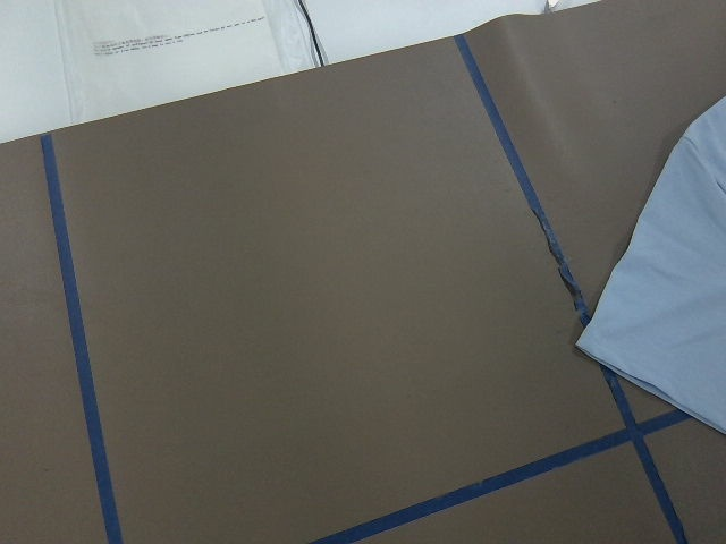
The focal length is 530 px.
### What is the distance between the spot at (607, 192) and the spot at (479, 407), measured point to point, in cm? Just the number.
23.3

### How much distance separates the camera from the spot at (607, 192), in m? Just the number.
0.484

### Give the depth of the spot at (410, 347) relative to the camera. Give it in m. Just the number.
0.433

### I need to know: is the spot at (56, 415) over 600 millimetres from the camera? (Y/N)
N

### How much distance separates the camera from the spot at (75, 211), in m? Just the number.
0.452

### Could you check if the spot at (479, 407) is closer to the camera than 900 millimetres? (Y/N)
Y

